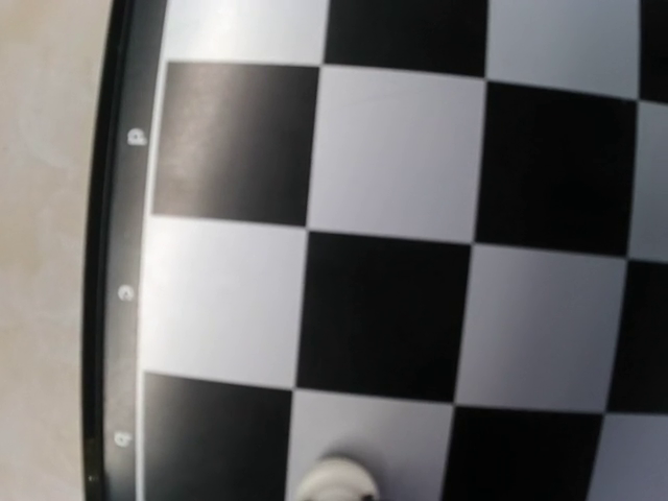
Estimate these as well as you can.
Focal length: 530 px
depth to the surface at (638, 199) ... 0.096m
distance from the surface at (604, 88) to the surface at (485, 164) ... 0.029m
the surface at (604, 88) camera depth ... 0.095m
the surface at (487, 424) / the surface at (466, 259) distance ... 0.033m
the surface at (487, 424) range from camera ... 0.100m
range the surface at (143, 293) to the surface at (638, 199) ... 0.100m
